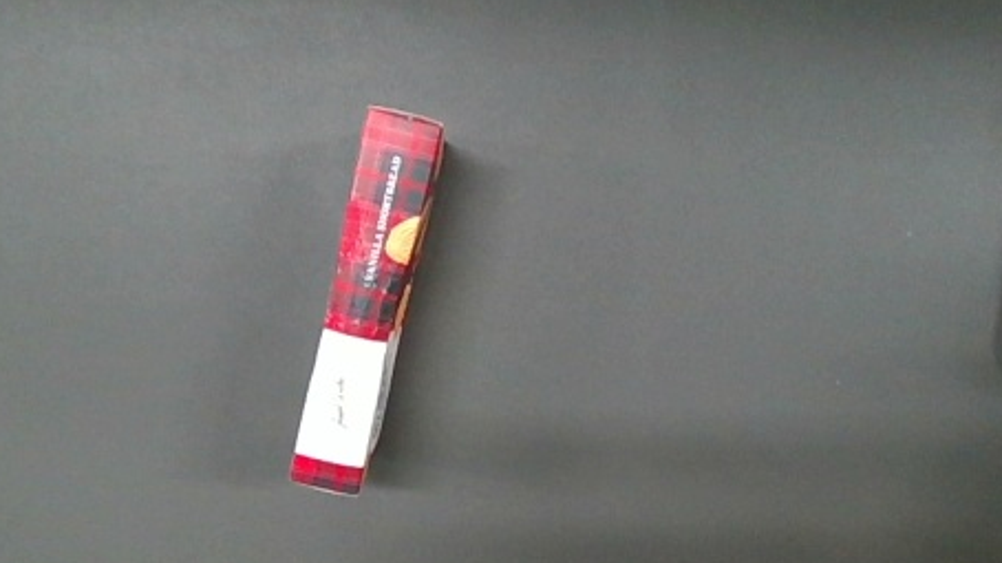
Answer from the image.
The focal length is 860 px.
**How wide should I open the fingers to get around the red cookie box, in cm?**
Somewhere near 4.3 cm.

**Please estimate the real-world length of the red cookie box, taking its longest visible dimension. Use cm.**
I'd put the red cookie box at 22.5 cm.

